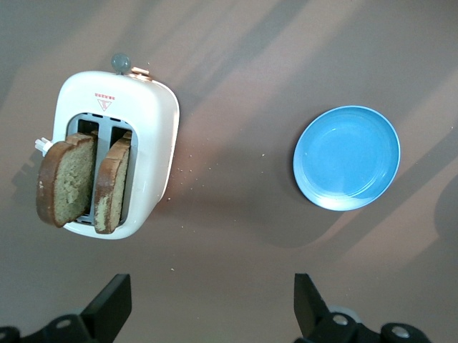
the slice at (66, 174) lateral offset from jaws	Left 7 in.
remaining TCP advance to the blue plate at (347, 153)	15 in.
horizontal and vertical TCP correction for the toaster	Left 5 in, then up 5 in.
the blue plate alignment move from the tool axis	Right 9 in, then up 3 in.
